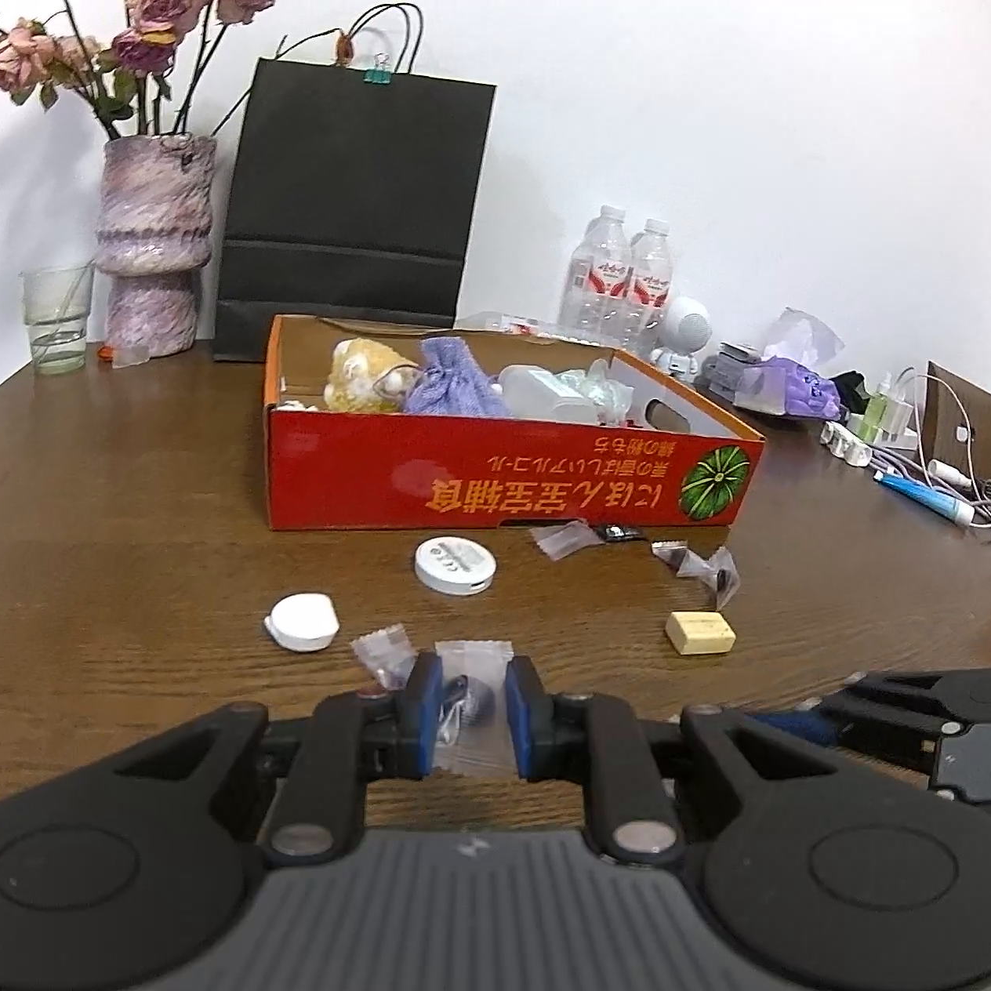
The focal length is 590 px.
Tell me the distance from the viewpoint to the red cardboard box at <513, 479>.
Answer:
33.3 cm
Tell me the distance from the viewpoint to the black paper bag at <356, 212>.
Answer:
52.6 cm
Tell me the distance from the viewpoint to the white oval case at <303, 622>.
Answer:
23.4 cm
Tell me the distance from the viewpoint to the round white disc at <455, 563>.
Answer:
29.5 cm
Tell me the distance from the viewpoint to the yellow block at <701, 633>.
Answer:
27.4 cm
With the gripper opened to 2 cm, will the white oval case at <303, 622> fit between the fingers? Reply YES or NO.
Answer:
NO
